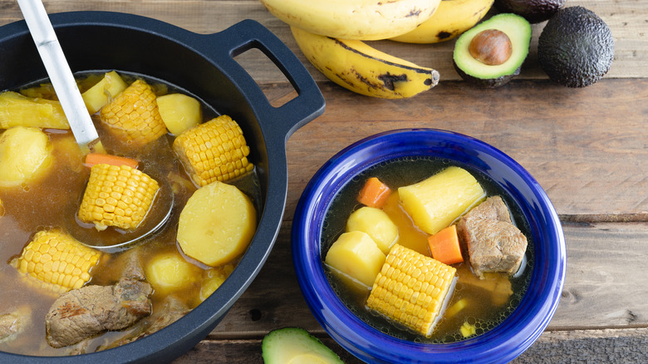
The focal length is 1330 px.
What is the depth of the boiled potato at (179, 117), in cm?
104.4
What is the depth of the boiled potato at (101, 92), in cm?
104.8
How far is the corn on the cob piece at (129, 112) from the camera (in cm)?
104.1
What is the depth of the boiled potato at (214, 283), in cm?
99.4
